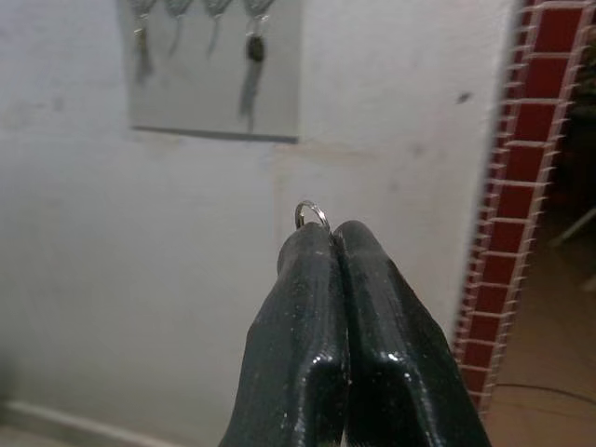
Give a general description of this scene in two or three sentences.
A dark two-fingered gripper points toward a pale, slightly marked wall, with a small shiny curved item at its tips. A board with items hanging from it is mounted on the wall above. To the right, a tiled edge borders a dimmer area with a brownish floor.
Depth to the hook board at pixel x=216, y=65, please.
~52.0cm
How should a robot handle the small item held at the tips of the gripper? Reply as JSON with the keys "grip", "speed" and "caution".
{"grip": "firm but gentle", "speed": "slow", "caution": "keep the fingers closed so it does not slip out and fall"}
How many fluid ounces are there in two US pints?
There are 32 US fluid ounces in two US pints.
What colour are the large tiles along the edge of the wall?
The large tiles are dark red.
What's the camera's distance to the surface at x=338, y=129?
~50.5cm
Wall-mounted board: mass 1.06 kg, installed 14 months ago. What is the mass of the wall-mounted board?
1.06 kg
